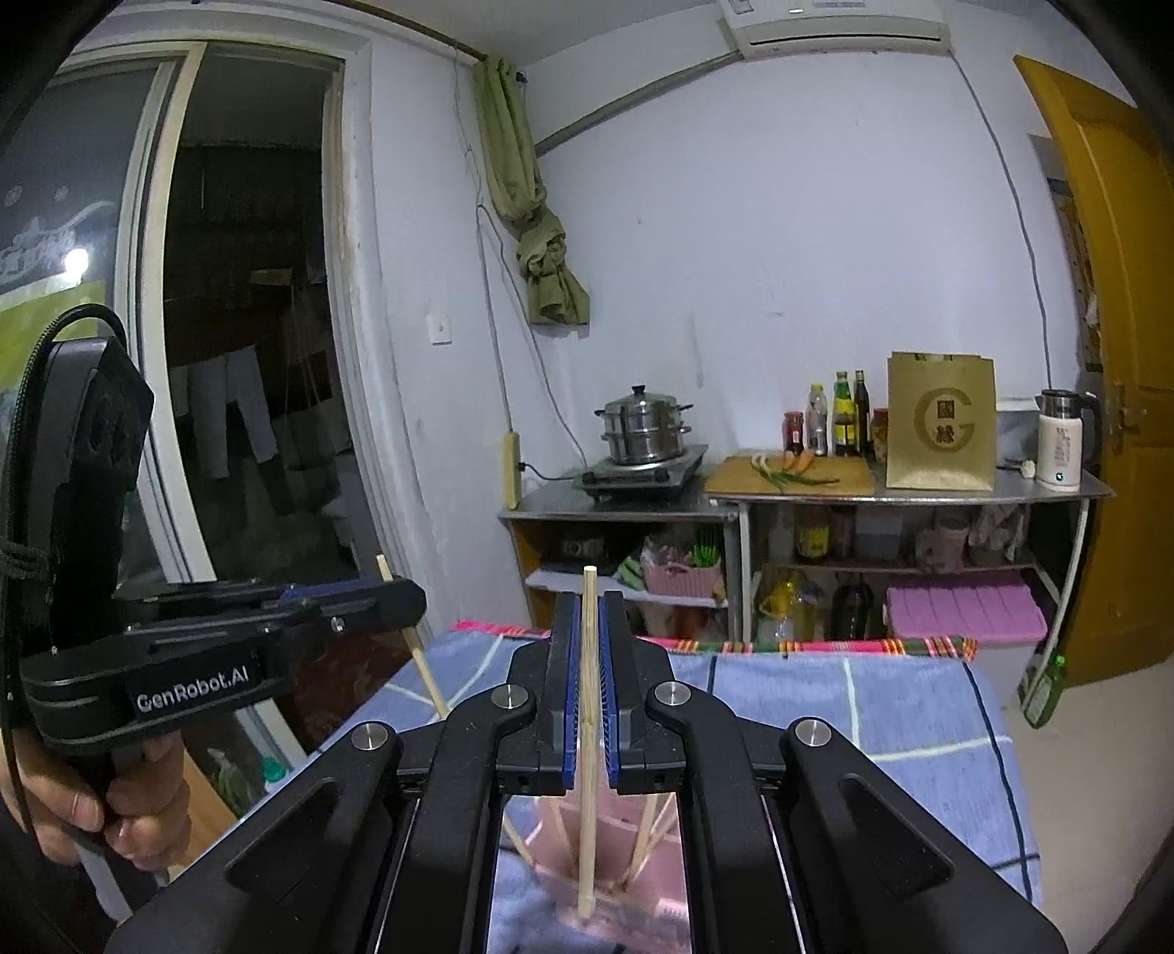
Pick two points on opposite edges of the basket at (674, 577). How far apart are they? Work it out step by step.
True span ≈ 22.6 cm
Opposite edges: (644, 581), (723, 579)
Apparent span = √((723 - 644)² + (581 - 579)²) = 79 px
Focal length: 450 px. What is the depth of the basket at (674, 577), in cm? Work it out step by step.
Distance from the camera = focal length · true span / apparent span = 450 · 22.6 / 79 = 128.7 cm
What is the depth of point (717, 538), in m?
1.192
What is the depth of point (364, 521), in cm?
180.6
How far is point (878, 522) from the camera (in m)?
1.185
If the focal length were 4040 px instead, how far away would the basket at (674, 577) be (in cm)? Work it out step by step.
Distance from the camera = focal length · true span / apparent span = 4040 · 22.6 / 79 = 1155.7 cm
